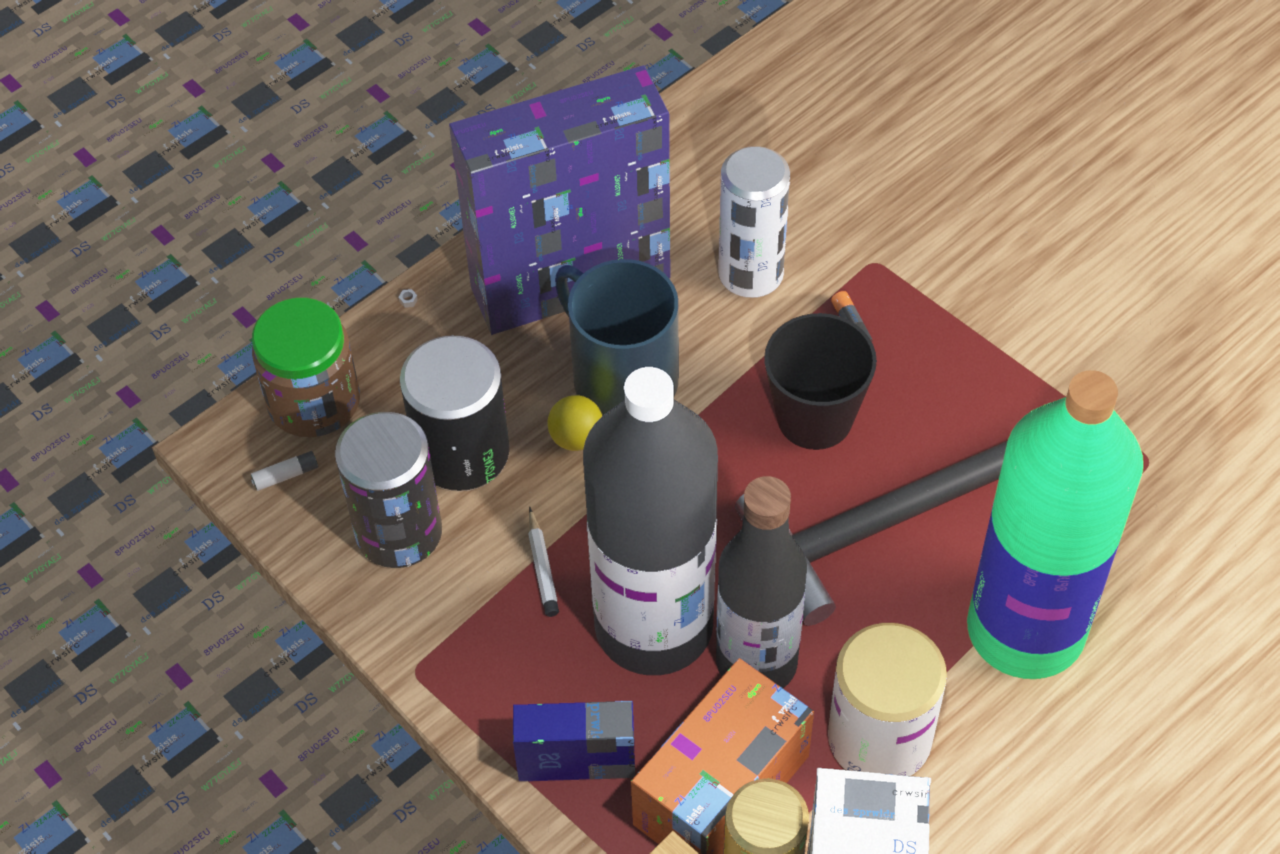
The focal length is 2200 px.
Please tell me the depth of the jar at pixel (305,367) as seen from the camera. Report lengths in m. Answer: 1.64
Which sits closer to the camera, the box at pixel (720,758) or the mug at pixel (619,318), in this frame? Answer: box
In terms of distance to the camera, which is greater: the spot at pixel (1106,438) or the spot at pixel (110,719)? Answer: spot at pixel (110,719)
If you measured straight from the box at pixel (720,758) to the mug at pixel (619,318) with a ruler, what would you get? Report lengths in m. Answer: 0.41
